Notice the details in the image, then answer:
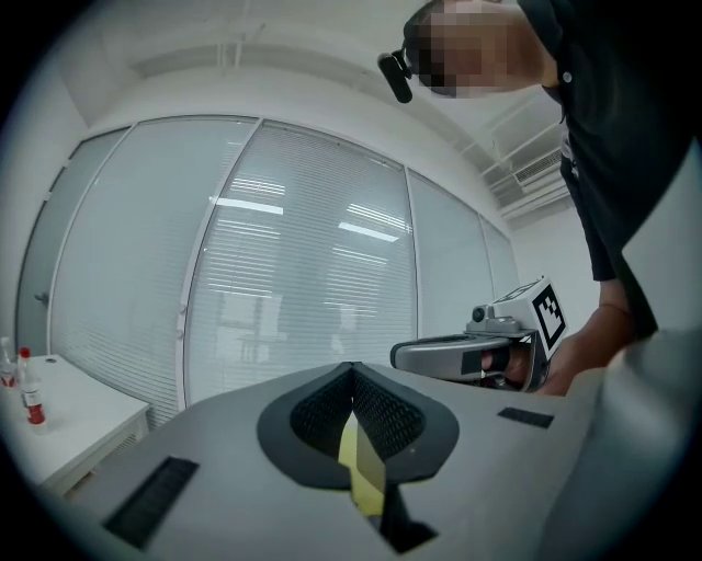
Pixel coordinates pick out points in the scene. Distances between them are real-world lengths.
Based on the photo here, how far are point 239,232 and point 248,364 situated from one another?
0.539 m

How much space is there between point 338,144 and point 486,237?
5.698ft

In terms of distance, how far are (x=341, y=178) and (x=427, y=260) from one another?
2.404 ft

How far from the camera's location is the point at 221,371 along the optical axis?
0.490 metres

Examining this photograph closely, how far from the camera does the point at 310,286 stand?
0.701 metres

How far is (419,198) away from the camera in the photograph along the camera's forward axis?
1123mm

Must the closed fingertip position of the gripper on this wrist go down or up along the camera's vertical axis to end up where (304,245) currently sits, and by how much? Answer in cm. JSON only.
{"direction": "up", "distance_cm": 21.2}

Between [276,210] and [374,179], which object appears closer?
[276,210]

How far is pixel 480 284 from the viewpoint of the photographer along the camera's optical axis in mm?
1247

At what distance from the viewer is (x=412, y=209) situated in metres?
1.041

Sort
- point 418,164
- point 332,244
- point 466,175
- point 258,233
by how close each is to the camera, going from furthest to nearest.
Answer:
point 466,175
point 418,164
point 332,244
point 258,233

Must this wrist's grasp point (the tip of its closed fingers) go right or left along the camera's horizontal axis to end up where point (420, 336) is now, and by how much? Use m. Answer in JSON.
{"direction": "right", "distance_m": 0.381}

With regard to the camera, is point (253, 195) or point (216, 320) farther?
point (253, 195)

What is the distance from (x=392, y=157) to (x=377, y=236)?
75.3cm

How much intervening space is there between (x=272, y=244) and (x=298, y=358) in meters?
0.491

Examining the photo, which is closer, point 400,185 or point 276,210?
point 276,210

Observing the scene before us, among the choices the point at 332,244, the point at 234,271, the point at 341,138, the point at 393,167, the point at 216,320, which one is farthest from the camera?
the point at 393,167

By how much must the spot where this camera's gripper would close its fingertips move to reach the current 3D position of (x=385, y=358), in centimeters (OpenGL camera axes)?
(16.7, -33.6, -66.4)

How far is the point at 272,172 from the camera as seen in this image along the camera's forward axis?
2.370 feet

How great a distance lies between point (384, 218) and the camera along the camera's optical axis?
3.085 ft

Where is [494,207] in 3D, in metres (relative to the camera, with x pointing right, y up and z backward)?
(2.116, 1.088, -1.875)

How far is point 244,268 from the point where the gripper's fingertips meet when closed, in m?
0.666

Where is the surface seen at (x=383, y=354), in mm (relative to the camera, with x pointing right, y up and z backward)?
(163, -365, -775)

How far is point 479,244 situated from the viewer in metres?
1.382

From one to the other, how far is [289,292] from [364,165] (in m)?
0.949

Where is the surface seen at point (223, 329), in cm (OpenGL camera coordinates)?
(-48.4, -18.4, -52.8)

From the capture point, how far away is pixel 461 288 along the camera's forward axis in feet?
3.623
